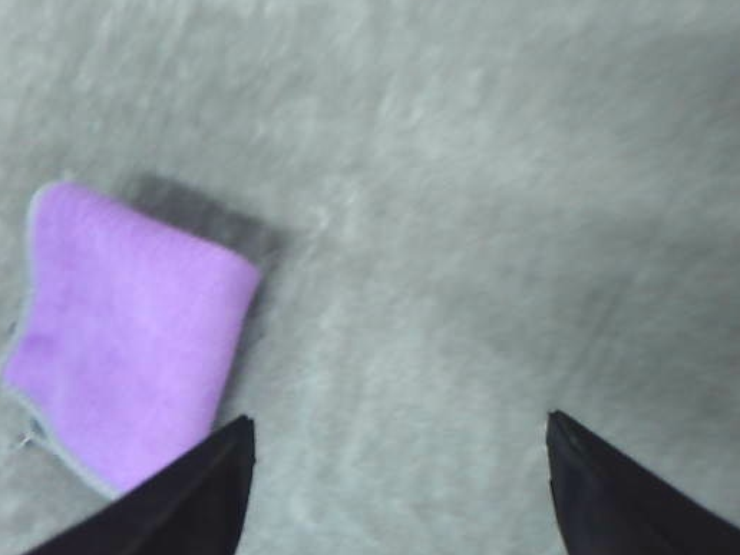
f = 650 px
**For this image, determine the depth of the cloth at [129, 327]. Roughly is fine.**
It's 0.28 m away.

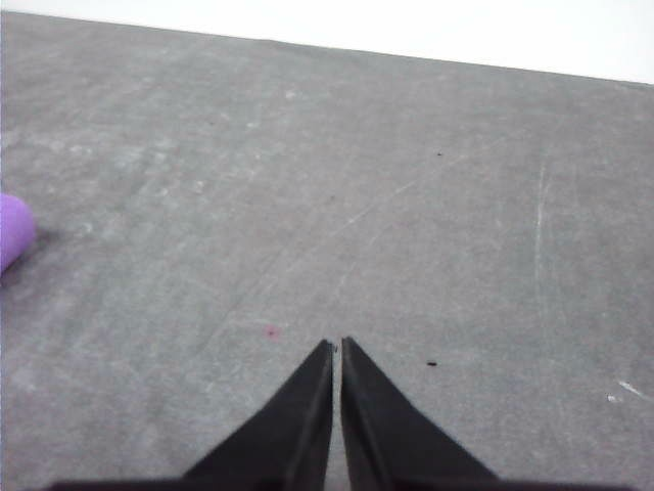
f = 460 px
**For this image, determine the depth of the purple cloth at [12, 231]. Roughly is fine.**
It's 0.27 m away.

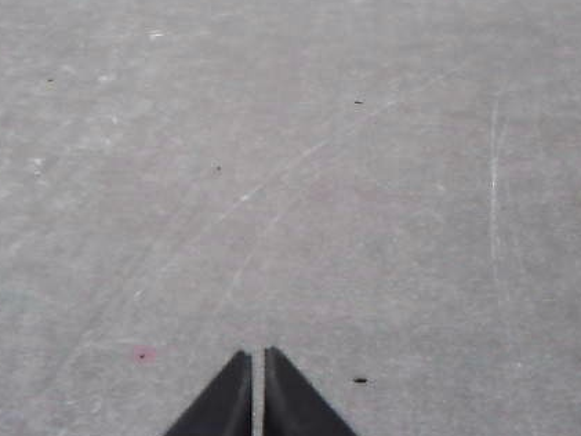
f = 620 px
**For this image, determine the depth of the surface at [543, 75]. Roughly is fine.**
It's 0.49 m away.

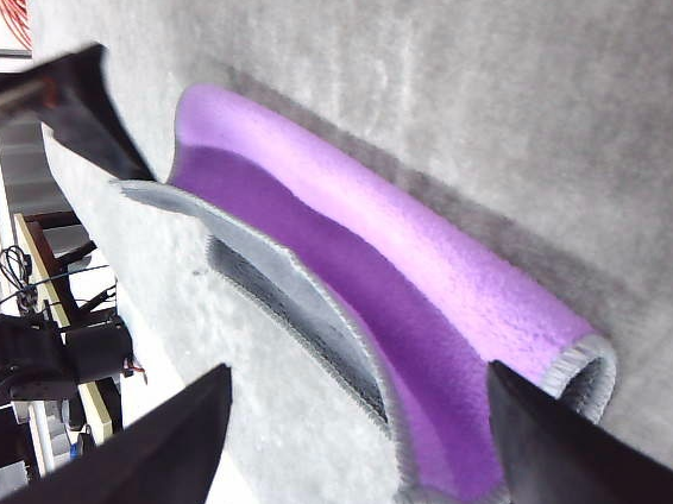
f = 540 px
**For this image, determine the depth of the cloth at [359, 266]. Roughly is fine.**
It's 0.20 m away.

